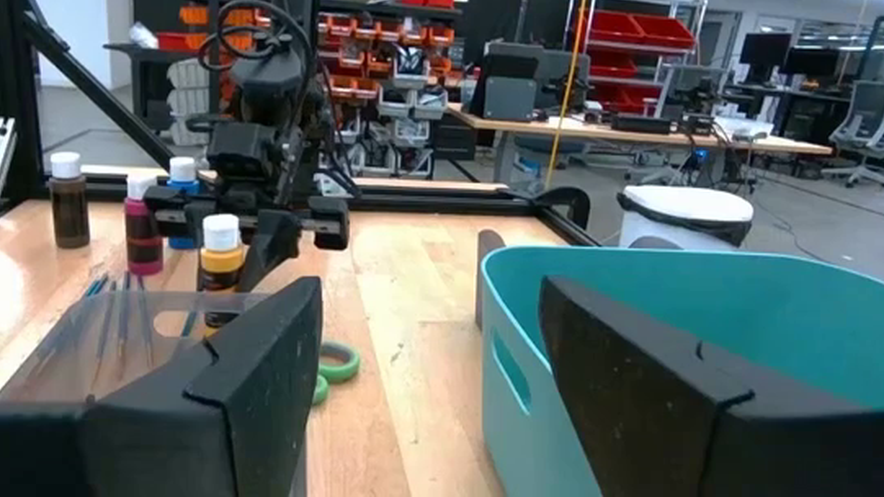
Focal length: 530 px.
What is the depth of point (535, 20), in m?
5.173
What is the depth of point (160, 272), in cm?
52.9
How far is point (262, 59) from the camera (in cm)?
48.9
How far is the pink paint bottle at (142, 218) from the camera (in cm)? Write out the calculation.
True size ≈ 9.9 cm
Endpoints: (140, 175), (146, 274)
Size in pixels = √((146 - 140)² + (274 - 175)²) = 99 px
Distance = focal length × true size / size in pixels = 530 × 9.9 / 99 = 53.0 cm
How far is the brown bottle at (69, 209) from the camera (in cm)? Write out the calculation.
True size ≈ 10.1 cm
Endpoints: (65, 152), (72, 246)
Size in pixels = √((72 - 65)² + (246 - 152)²) = 94 px
Distance = focal length × true size / size in pixels = 530 × 10.1 / 94 = 56.9 cm
